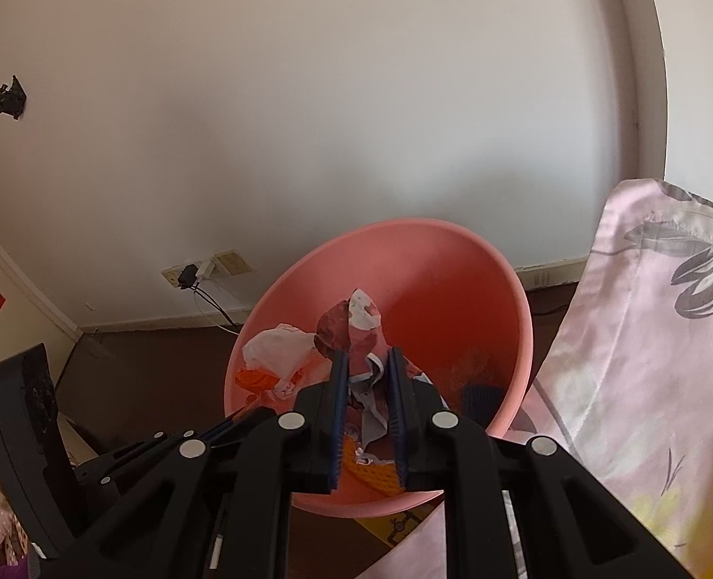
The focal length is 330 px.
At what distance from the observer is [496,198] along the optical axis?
22.52 inches

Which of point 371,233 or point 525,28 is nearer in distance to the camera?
point 371,233

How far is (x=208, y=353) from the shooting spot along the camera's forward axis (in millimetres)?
1199

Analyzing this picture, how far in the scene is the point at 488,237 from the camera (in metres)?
0.651

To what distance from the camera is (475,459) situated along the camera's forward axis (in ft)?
0.201

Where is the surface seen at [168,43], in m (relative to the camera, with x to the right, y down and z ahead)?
(-0.366, -0.462, 0.408)

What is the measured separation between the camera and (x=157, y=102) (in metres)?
0.521

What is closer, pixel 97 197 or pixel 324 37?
pixel 324 37

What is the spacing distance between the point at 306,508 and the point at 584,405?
161 millimetres

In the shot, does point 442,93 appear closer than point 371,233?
No

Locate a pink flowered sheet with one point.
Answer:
(672, 349)

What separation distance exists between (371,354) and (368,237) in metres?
0.173

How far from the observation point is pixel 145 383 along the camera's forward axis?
1.307m

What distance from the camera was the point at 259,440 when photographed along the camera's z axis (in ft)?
0.228

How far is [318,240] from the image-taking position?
768 millimetres

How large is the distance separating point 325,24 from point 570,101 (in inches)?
16.26

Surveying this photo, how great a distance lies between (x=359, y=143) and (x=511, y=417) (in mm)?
531

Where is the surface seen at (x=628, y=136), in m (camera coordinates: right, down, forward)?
(0.484, -0.266, 0.376)

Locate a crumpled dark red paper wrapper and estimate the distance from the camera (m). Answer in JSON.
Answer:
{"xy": [352, 323], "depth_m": 0.131}
